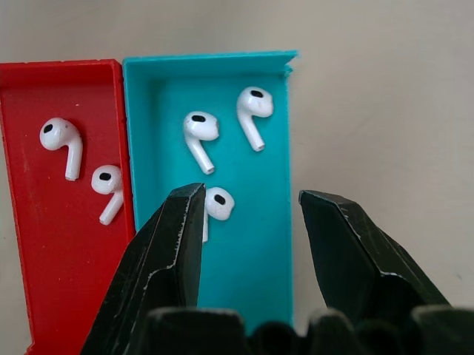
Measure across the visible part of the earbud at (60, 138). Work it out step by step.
Physical span ≈ 2.7 cm
Opposite edges: (47, 120), (80, 165)
Span in pixels = √((80 − 47)² + (165 − 120)²) = 56 px
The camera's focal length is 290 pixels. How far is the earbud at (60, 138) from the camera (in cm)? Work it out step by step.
Distance = focal length × physical span / span in pixels = 290 × 2.7 / 56 = 14.0 cm
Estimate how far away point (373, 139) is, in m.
0.15
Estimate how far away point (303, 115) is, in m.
0.15
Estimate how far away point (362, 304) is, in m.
0.07
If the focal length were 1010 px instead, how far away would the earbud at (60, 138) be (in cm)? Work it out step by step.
Distance = focal length × physical span / span in pixels = 1010 × 2.7 / 56 = 48.7 cm
